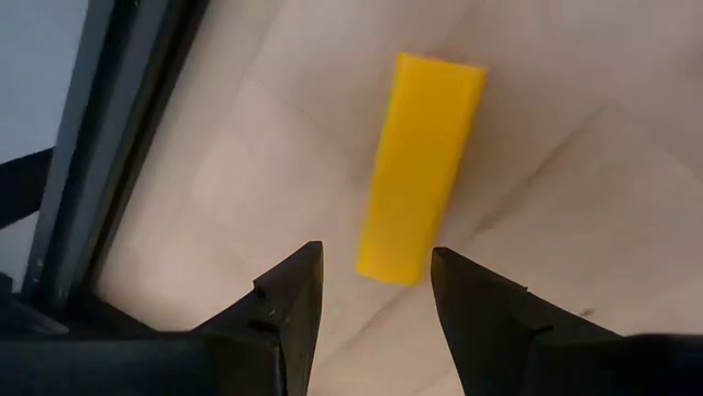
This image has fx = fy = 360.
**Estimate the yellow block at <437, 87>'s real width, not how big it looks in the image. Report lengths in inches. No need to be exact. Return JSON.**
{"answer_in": 1}

